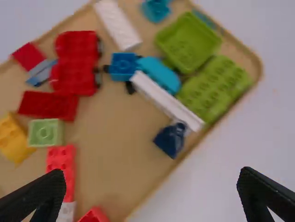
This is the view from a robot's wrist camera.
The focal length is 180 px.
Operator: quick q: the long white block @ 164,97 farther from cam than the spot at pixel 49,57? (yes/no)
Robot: no
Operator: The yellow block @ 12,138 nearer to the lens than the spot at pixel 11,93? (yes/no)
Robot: yes
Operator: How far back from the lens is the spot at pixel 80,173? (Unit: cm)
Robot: 22.3 cm
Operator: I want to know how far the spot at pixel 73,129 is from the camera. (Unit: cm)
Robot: 23.7 cm
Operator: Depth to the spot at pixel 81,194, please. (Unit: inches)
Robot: 8.5 in
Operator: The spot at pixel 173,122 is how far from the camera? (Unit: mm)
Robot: 215 mm
